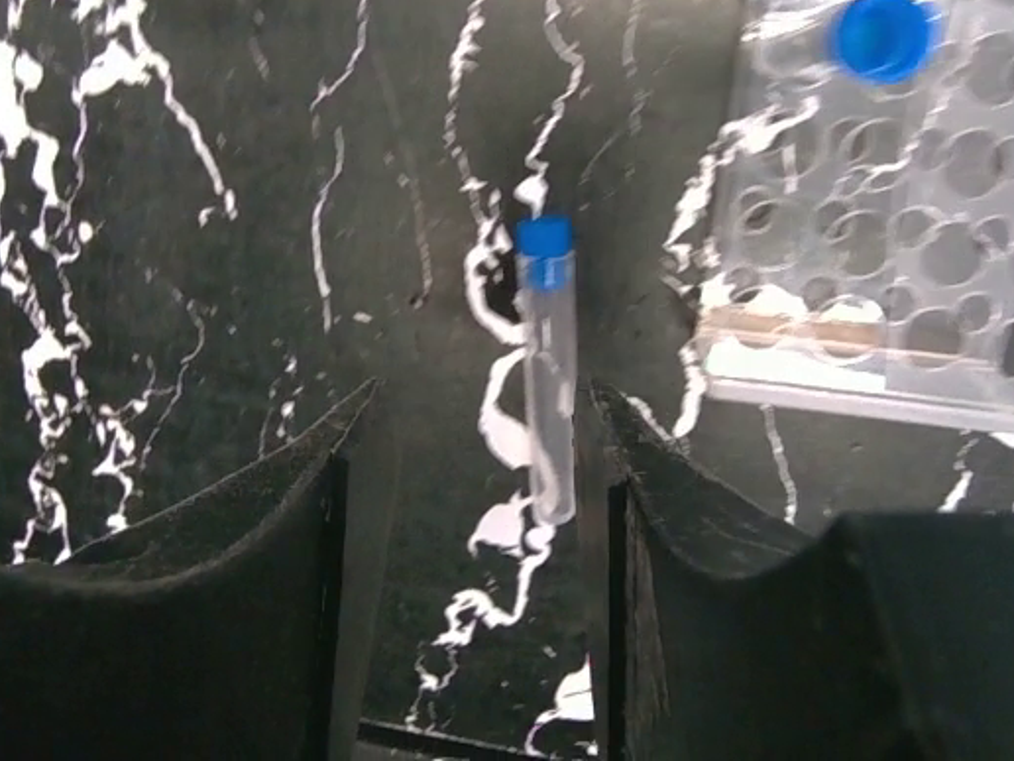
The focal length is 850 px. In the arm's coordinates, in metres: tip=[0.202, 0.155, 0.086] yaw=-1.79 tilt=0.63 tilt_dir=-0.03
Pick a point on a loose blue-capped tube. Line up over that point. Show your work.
Loose blue-capped tube: pixel (543, 388)
Spot straight below the gripper: (529, 293)
Error right in the image ≈ 0.003 m
Error up in the image ≈ -0.028 m
Image right, in the arm's axes = (cos(yaw), sin(yaw)) = (cos(-1.79), sin(-1.79)) = (-0.217, -0.976)
Image up, in the arm's axes = (-sin(yaw), cos(yaw)) = (0.976, -0.217)
Move = error right × image right + error up × image up = 0.003 × (-0.217, -0.976) + (-0.028) × (0.976, -0.217) = (-0.028, 0.003) m
Goal = tip + move = (0.202, 0.155) + (-0.028, 0.003) = (0.174, 0.158) m
Length of the move = √((-0.028)² + 0.003²) = 0.028 m
Lined up before the move (within 0.02 m)? 0.028 ≥ 0.02, so no
